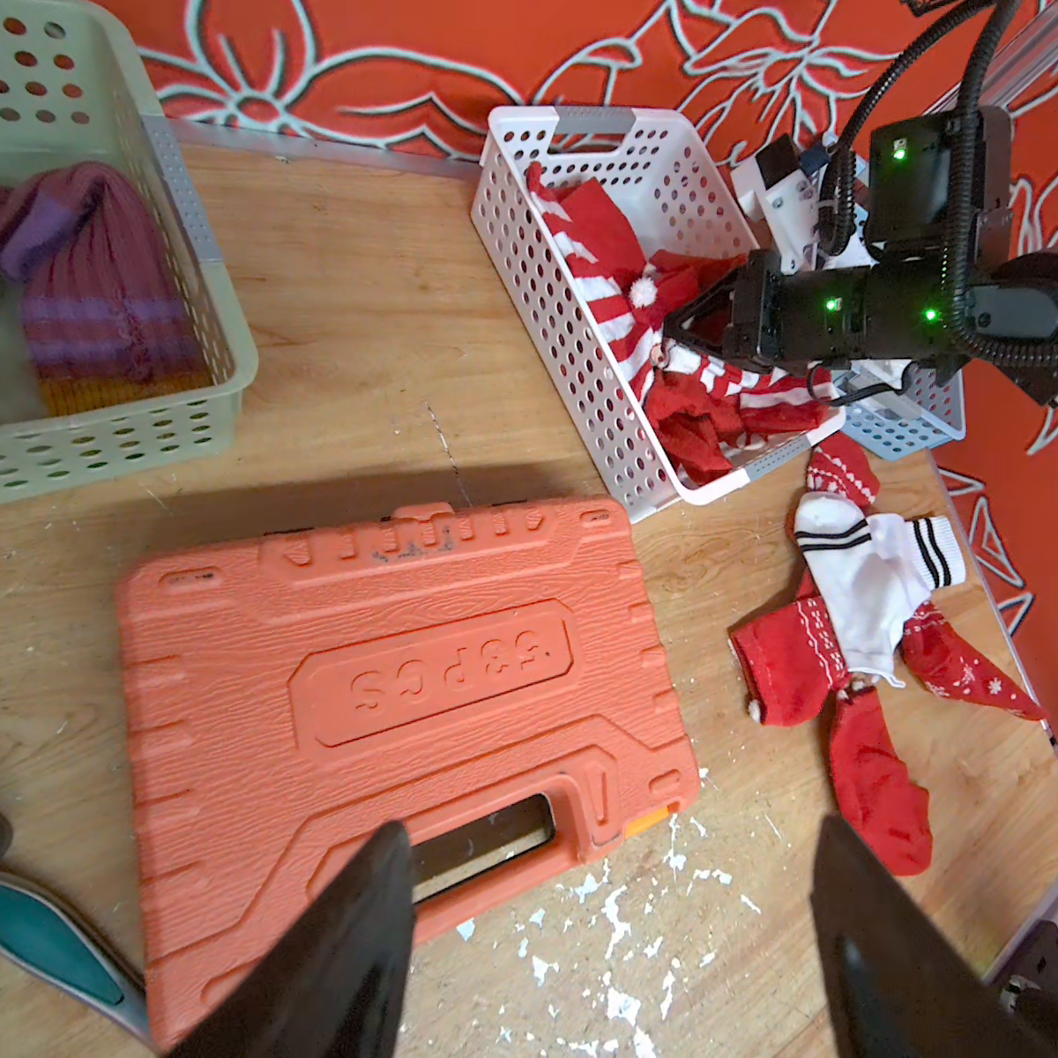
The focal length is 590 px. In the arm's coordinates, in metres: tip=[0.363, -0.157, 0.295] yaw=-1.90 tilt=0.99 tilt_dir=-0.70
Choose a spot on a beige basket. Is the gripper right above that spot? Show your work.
Beige basket: at (27, 459)
Spot straight below the gripper: (363, 816)
Error right in the image ≈ -0.166 m
Error up in the image ≈ 0.133 m
Image right, in the arm's axes = (cos(yaw), sin(yaw)) = (cos(-1.90), sin(-1.90)) = (-0.323, -0.946)
Image up, in the arm's axes = (-sin(yaw), cos(yaw)) = (0.946, -0.323)
Move = error right * image right + error up * image up = -0.166 * (-0.323, -0.946) + 0.133 * (0.946, -0.323) = (0.179, 0.114) m
New position = tip + move = (0.363, -0.157) + (0.179, 0.114) = (0.542, -0.043) m
Length of the move = sqrt(0.179^2 + 0.114^2) = 0.212 m
Lined up (within 0.02 m)? 0.212 >= 0.02, so no
